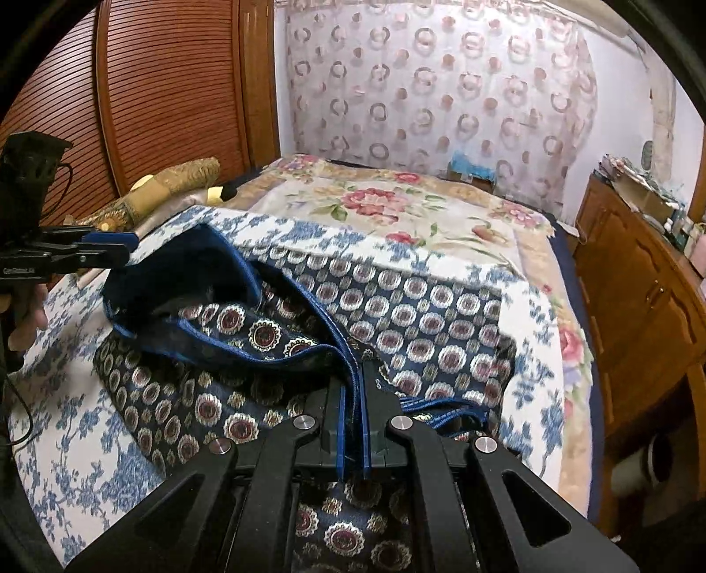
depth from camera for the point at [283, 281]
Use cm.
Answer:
16.9 centimetres.
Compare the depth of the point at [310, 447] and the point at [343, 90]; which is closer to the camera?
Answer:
The point at [310, 447].
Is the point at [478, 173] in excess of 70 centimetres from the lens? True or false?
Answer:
True.
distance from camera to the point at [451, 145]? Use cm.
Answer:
154.8 centimetres.
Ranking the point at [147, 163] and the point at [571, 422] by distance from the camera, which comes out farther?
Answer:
The point at [147, 163].
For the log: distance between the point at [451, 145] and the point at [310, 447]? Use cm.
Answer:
197.1 centimetres.
